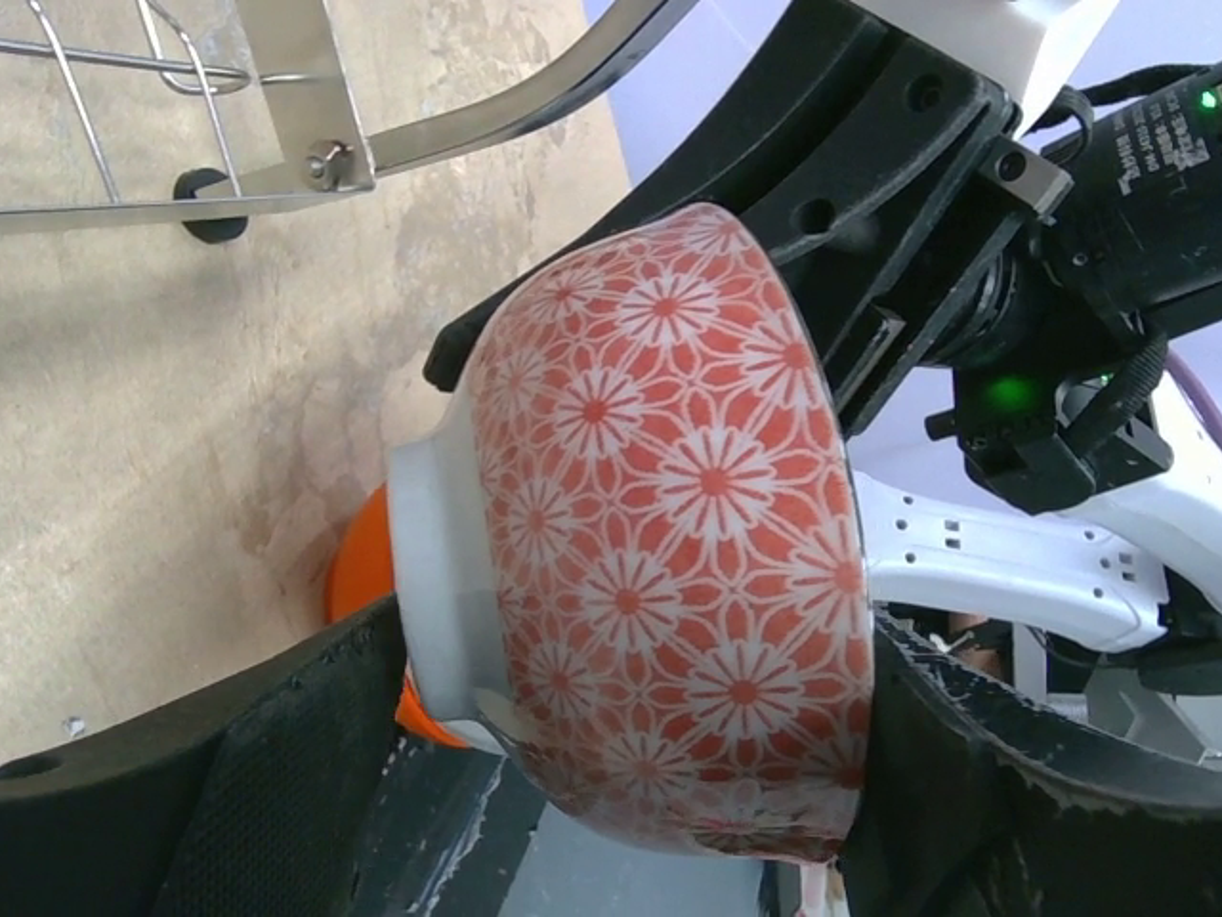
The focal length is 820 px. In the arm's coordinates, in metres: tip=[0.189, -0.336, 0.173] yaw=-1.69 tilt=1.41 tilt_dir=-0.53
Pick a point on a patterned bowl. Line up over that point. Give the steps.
Patterned bowl: pixel (634, 583)
Going straight down, the gripper lands at: (23, 634)
Gap right in the image ≈ -0.047 m (measured in the arm's xy plane; from this camera angle, the point appears right of the landing spot)
Gap up in the image ≈ -0.005 m (measured in the arm's xy plane; from this camera angle, the point appears above the landing spot)
Image right, in the arm's axes = (cos(yaw), sin(yaw)) = (cos(-1.69), sin(-1.69)) = (-0.119, -0.993)
Image up, in the arm's axes = (-sin(yaw), cos(yaw)) = (0.993, -0.119)
Move = gap right · image right + gap up · image up = -0.047 · (-0.119, -0.993) + (-0.005) · (0.993, -0.119) = (0.001, 0.047) m
New position = tip + move = (0.189, -0.336) + (0.001, 0.047) = (0.190, -0.289) m
Distance to move = √(0.001² + 0.047²) = 0.047 m
Lined up before moving (within 0.02 m)? 0.047 ≥ 0.02, so no
